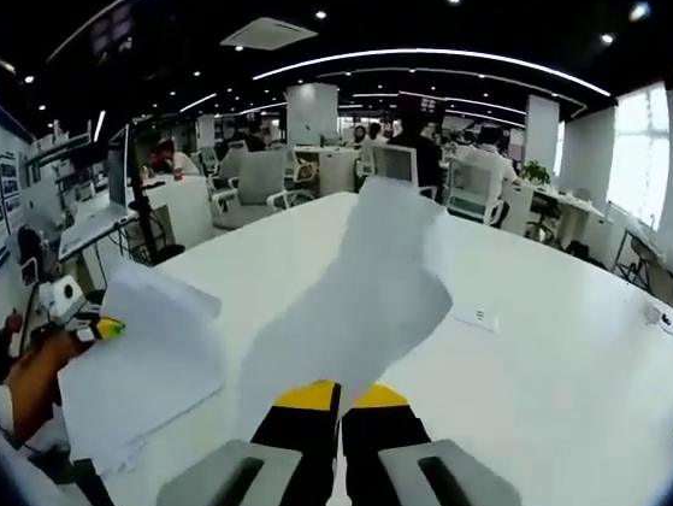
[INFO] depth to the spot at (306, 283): 499 mm
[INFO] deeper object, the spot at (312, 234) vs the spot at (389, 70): the spot at (389, 70)
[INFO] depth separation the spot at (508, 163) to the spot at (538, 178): 340 mm
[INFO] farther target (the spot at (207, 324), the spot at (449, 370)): the spot at (207, 324)
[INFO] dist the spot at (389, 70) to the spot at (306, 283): 5719 mm
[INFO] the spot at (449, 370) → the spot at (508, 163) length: 2605 mm
